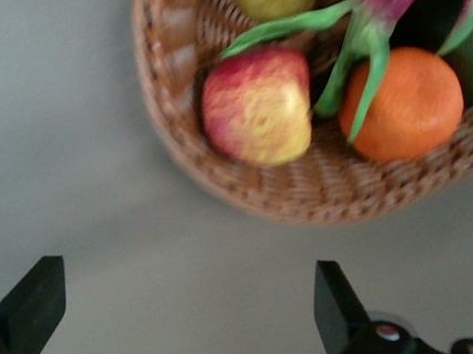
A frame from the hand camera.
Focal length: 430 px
the apple width, estimated	6.0 cm
further back: the apple or the basket	the basket
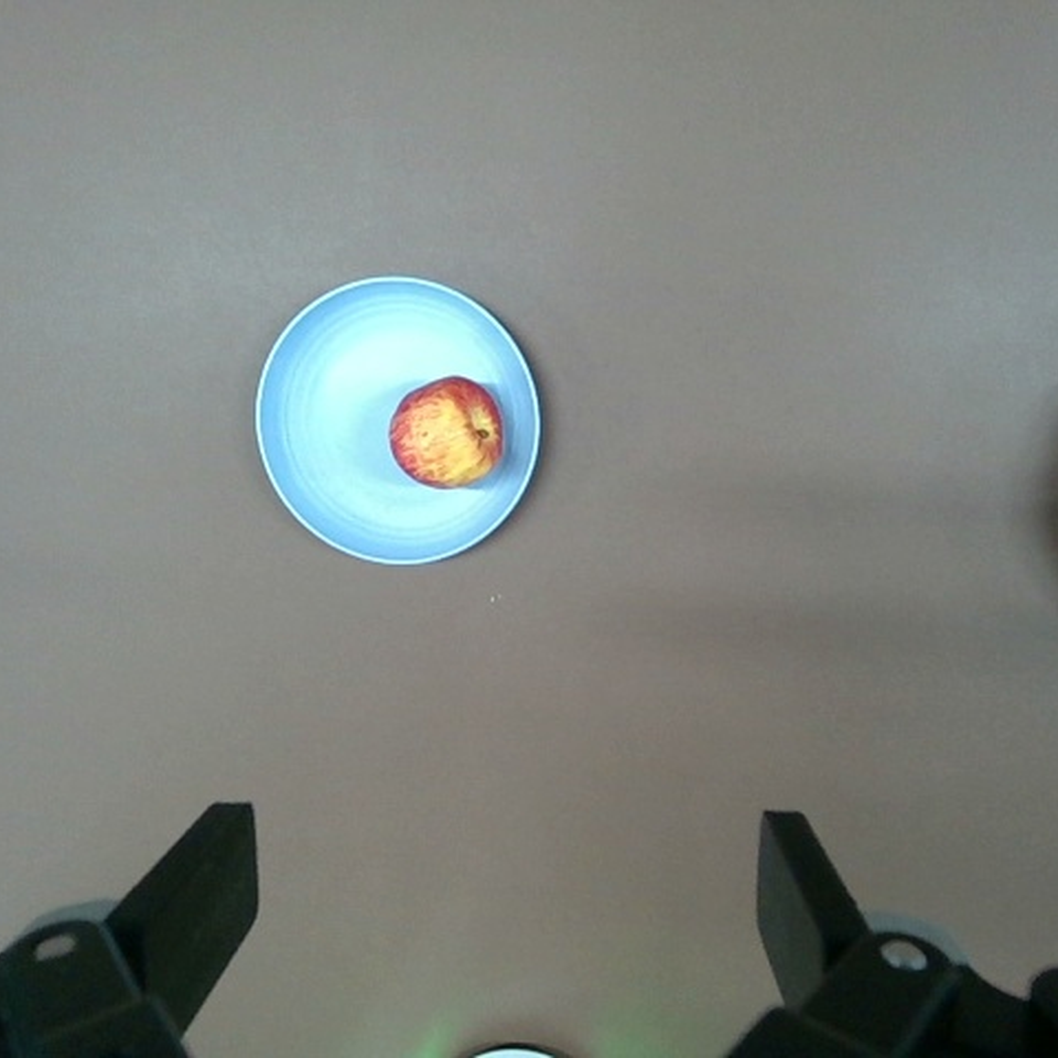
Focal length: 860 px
the blue plate width, estimated	20.0 cm
